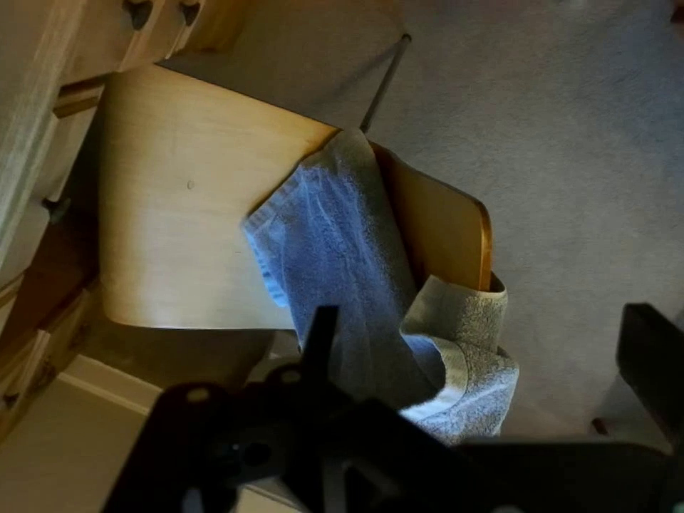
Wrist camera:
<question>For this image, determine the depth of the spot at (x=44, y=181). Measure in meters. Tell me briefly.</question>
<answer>In this image, the depth of the spot at (x=44, y=181) is roughly 0.555 m.</answer>
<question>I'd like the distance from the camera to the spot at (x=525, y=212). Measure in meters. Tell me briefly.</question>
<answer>The spot at (x=525, y=212) appears at a camera distance of 1.207 m.</answer>
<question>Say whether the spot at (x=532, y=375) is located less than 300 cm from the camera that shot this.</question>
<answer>yes</answer>
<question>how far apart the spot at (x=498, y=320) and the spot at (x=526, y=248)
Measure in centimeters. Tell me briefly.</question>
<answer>The estimated distance from the spot at (x=526, y=248) to the spot at (x=498, y=320) is 86.1 cm.</answer>
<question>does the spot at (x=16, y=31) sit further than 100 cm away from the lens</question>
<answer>no</answer>
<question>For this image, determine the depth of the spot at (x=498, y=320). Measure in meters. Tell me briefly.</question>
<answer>From the lens, the spot at (x=498, y=320) is about 0.445 m away.</answer>
